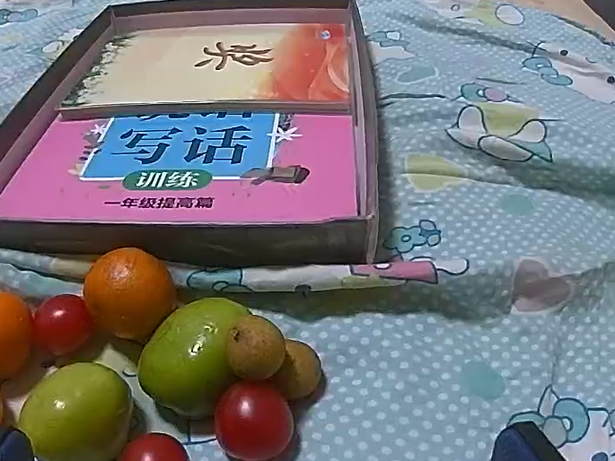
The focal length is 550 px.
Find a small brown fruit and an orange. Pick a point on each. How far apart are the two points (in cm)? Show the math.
Small brown fruit: at (254, 343), depth ≈ 19.9 cm
Orange: at (129, 293), depth ≈ 22.5 cm
Difference across the image ≈ 5.5 cm
Depth difference = 22.5 - 19.9 = 2.6 cm
Straight-line distance = √(difference across the image² + depth difference²) = √(5.5² + 2.6²) = 6.1 cm
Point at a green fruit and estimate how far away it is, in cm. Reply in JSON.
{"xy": [74, 419], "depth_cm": 19.7}
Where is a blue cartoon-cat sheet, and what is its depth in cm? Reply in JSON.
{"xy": [588, 273], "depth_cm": 23.7}
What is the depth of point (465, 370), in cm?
22.0
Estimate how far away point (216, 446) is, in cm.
21.5
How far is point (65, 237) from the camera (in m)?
0.249
